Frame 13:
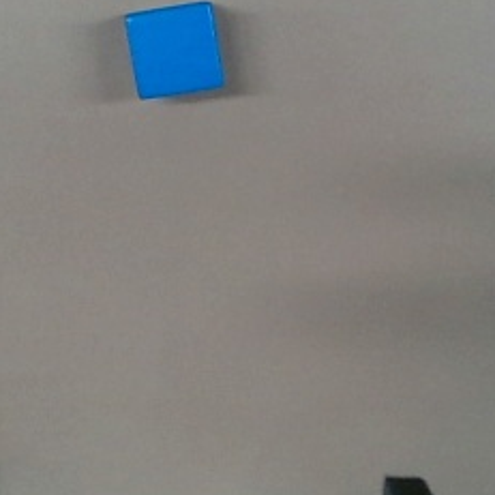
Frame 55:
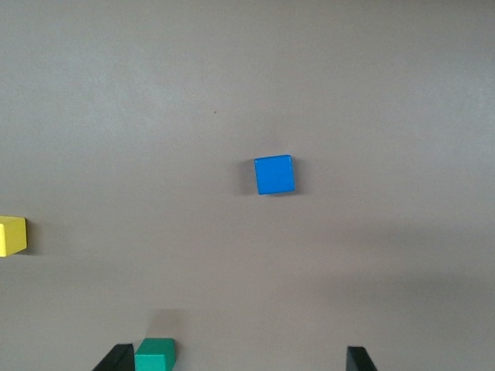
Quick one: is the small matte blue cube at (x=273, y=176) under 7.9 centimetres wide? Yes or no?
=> yes
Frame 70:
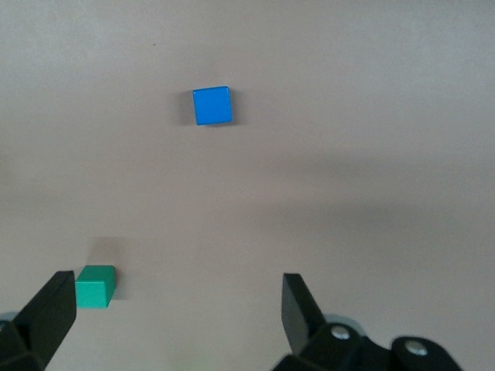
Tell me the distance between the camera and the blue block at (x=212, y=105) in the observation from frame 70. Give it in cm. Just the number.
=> 49.0
